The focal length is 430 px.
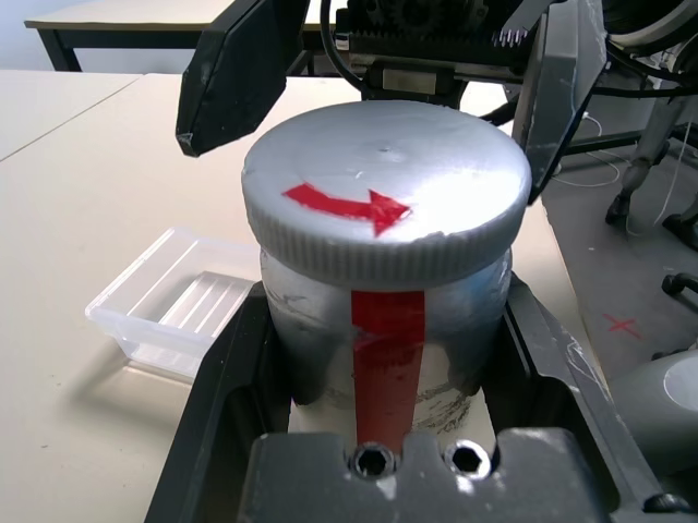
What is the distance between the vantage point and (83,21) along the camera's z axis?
1215 millimetres

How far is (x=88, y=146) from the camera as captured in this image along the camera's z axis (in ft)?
1.63

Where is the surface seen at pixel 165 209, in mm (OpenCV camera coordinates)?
(-177, -51, 399)

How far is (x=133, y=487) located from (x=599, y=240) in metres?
1.73

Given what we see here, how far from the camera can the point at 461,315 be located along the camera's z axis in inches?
3.14

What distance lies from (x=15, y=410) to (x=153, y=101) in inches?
20.19

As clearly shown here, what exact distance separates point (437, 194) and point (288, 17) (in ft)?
0.30

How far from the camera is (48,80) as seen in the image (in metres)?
0.68

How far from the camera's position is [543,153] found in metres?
0.10

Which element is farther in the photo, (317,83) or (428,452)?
(317,83)

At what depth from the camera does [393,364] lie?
8.3cm

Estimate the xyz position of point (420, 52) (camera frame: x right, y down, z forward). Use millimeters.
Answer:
(23, -72, 145)

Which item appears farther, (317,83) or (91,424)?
(317,83)

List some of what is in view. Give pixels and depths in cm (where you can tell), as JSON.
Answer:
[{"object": "bottle", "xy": [382, 327], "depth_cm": 7.7}, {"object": "clear lidless box", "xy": [180, 315]}]

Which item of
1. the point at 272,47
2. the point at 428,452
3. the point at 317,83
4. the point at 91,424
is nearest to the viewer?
the point at 428,452

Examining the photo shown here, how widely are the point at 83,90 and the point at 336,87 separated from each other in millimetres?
390

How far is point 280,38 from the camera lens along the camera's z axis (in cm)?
12.8

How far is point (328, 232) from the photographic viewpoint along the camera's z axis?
0.223ft
